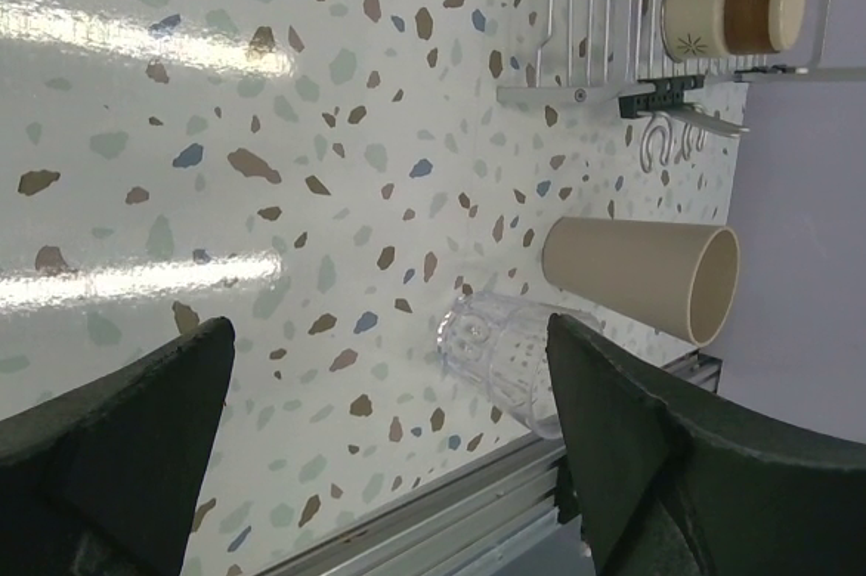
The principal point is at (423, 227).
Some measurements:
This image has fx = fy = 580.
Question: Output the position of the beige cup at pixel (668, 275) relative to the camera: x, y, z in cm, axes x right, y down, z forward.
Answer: 16.7, 3.2, 39.0

